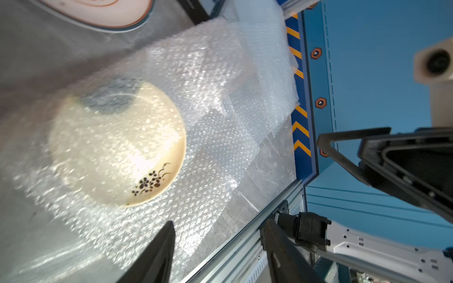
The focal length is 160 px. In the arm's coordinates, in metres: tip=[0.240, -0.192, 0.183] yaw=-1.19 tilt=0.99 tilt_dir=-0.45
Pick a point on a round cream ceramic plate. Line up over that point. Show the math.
Round cream ceramic plate: pixel (117, 137)
Where the gripper would land: (125, 193)
Gap right in the picture ~ -0.014 m
Gap up in the picture ~ 0.067 m
Picture right, in the arm's axes = (cos(yaw), sin(yaw)) = (cos(-1.19), sin(-1.19)) = (0.372, -0.928)
Picture up, in the arm's axes = (-sin(yaw), cos(yaw)) = (0.928, 0.372)
Move = gap right * picture right + gap up * picture up = -0.014 * (0.372, -0.928) + 0.067 * (0.928, 0.372) = (0.057, 0.038) m
Goal = tip + move = (0.240, -0.192) + (0.057, 0.038) = (0.297, -0.154) m
Distance to move = sqrt(0.057**2 + 0.038**2) = 0.069 m
Lined up before moving (within 0.02 m)? 0.069 >= 0.02, so no
